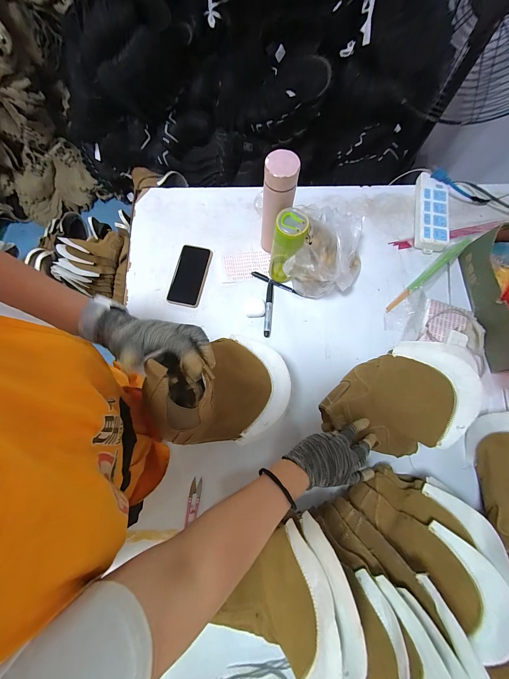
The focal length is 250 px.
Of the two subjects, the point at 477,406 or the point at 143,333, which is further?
the point at 477,406

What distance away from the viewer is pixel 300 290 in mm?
627

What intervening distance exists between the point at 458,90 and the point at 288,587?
1.364m

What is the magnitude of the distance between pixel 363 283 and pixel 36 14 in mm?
2057

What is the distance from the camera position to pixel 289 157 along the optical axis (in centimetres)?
45.1

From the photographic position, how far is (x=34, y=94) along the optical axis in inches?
50.52

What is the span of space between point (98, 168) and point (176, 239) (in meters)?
1.300

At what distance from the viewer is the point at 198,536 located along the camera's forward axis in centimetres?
27.8

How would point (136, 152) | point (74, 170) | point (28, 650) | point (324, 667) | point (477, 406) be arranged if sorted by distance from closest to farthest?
point (28, 650) < point (324, 667) < point (477, 406) < point (136, 152) < point (74, 170)

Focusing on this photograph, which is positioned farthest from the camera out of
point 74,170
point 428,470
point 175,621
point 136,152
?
point 74,170

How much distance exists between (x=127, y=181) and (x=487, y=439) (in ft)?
6.311

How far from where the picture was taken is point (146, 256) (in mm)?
660

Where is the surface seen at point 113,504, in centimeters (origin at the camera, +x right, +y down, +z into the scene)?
(-13.9, 16.3, 24.5)

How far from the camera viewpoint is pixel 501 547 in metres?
0.388

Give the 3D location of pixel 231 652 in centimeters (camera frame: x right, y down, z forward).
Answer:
(-4.4, 58.3, 46.3)

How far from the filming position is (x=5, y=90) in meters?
1.219

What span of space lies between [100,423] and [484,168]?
1.467 metres

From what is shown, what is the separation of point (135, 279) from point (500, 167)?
1.342 m

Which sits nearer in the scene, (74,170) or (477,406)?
(477,406)

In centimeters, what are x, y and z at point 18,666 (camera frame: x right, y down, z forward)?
(-13.2, 18.3, 13.9)

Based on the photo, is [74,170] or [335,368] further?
[74,170]

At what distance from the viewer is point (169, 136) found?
1.238 meters

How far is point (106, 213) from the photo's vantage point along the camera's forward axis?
68.04 inches
